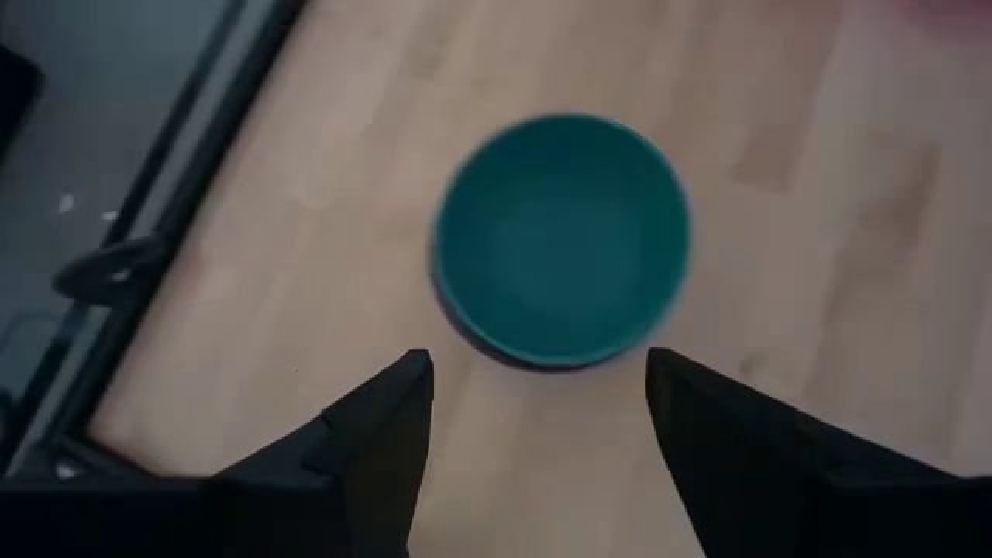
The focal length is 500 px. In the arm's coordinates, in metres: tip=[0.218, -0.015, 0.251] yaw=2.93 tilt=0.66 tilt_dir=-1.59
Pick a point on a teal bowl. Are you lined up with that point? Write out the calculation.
Teal bowl: pixel (561, 237)
Spot straight below the gripper: (571, 417)
Gap right in the image ≈ 0.001 m
Gap up in the image ≈ 0.112 m
Image right, in the arm's axes = (cos(yaw), sin(yaw)) = (cos(2.93), sin(2.93)) = (-0.978, 0.210)
Image up, in the arm's axes = (-sin(yaw), cos(yaw)) = (-0.210, -0.978)
Move = gap right · image right + gap up · image up = 0.001 · (-0.978, 0.210) + 0.112 · (-0.210, -0.978) = (-0.024, -0.109) m
Goal = tip + move = (0.218, -0.015) + (-0.024, -0.109) = (0.194, -0.124) m
Length of the move = √((-0.024)² + (-0.109)²) = 0.112 m
Lined up (within 0.02 m)? 0.112 ≥ 0.02, so no
